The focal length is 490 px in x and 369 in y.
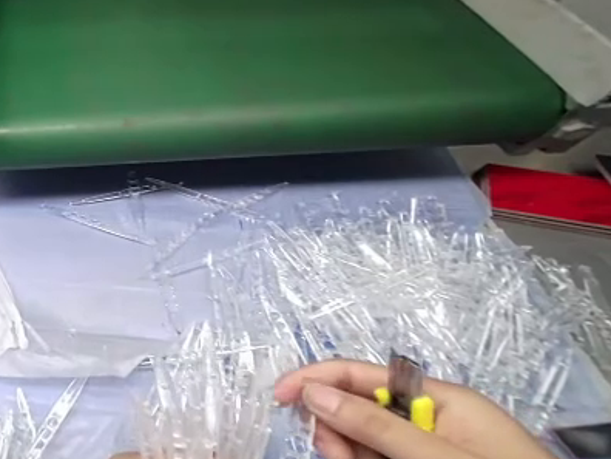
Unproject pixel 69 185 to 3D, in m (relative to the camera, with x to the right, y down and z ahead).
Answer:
(-0.208, -0.055, 0.469)

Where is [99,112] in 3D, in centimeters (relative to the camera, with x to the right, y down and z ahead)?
(-13.7, -12.0, 36.6)

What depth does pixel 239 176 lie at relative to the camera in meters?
0.544

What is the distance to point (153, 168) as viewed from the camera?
51.9cm

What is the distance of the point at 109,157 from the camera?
37.7 cm

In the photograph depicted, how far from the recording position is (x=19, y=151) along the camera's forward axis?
1.122 feet

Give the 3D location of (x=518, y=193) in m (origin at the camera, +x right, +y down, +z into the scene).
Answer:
(0.172, -0.048, 0.629)

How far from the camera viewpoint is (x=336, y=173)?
0.588 meters

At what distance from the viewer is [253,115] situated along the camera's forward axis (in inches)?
16.28

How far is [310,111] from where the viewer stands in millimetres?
433

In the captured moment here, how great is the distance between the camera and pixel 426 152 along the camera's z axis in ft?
2.093

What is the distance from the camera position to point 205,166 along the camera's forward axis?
1.769 feet
